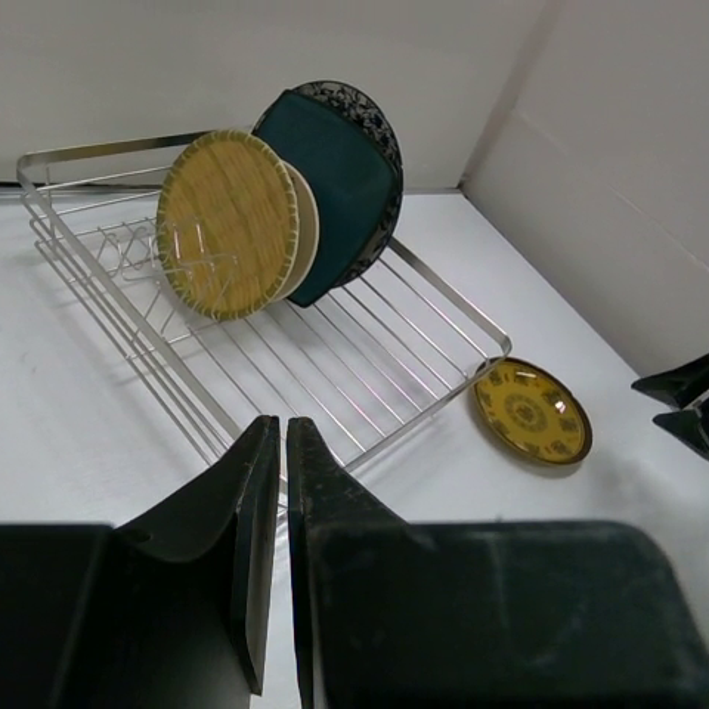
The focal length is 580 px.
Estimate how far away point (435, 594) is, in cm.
3.2
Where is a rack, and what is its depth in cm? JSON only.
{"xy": [370, 361], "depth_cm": 63.9}
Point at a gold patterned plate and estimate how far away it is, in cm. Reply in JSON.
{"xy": [533, 414], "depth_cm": 66.5}
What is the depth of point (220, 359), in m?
0.569
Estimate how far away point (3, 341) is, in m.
0.501
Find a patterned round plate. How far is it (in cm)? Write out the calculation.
Location: (226, 217)
Endpoints: (227, 130), (227, 318)
Size in the image = 318 − 130 = 188 px
Physical size ≈ 17.3 cm
Distance = focal length × physical size / size in the image = 580 × 17.3 / 188 = 53.4 cm
